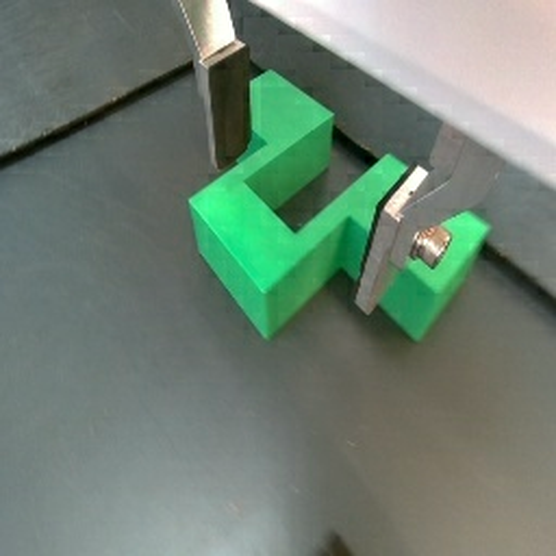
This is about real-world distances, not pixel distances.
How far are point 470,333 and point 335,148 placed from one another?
12.8 centimetres

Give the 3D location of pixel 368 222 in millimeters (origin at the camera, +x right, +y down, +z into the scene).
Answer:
(47, -21, 165)

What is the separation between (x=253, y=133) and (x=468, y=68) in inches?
6.23

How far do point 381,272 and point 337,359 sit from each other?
5.1cm

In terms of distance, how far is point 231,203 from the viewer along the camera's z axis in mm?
173

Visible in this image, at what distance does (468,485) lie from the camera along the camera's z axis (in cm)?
13.6

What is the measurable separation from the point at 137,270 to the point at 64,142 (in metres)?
0.126

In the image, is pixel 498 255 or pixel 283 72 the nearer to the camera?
pixel 498 255

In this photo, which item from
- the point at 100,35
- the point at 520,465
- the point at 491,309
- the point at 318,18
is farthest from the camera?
the point at 100,35

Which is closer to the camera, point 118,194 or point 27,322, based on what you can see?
point 27,322

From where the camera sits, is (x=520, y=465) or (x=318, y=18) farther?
(x=520, y=465)

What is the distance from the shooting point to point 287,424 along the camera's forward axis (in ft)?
0.492

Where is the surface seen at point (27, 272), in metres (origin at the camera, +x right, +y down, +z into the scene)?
(-0.141, -0.003, 0.194)

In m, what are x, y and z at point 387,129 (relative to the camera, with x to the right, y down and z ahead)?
(0.077, -0.075, 0.223)

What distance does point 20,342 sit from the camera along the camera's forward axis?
0.566 ft

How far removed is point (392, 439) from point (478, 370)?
0.052 m

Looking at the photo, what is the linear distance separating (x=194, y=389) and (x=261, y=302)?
0.044 meters

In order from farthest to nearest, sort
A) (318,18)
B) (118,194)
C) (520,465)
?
(118,194), (520,465), (318,18)

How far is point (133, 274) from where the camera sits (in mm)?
192

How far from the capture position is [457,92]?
6.2cm

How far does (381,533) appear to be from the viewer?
0.129 meters

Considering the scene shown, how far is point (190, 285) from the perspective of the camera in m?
0.188

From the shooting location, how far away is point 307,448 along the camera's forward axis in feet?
0.475
